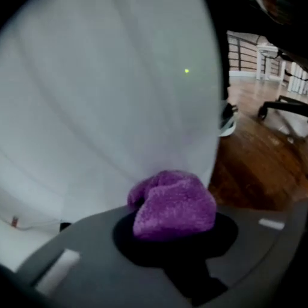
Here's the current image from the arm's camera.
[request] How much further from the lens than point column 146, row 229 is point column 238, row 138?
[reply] 20.7 centimeters
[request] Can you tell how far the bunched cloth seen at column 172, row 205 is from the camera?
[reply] 5.9 centimeters
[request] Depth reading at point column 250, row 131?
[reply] 24.9 centimeters
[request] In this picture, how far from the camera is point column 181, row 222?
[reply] 5.3 centimeters
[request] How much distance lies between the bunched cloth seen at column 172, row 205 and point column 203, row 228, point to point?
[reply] 3.1 centimeters
